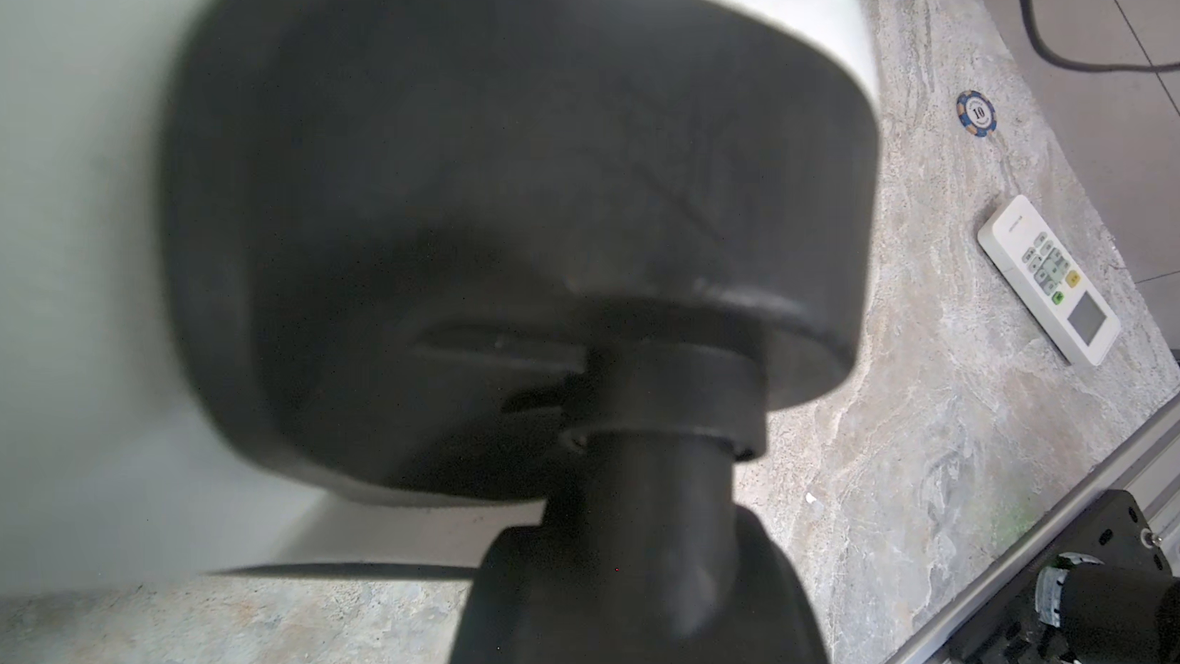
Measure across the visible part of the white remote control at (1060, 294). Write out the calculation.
Actual size ≈ 14.3 cm
Edges: (996, 211), (1105, 354)
Size in pixels = √((1105 - 996)² + (354 - 211)²) = 180 px
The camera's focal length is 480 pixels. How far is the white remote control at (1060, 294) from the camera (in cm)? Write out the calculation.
Distance = focal length · actual size / size in pixels = 480 · 14.3 / 180 = 38.1 cm
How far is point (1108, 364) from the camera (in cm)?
40.6
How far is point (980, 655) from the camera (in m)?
0.306
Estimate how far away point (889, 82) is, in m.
0.398
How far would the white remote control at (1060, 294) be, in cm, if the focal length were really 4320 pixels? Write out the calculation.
Distance = focal length · actual size / size in pixels = 4320 · 14.3 / 180 = 343.2 cm
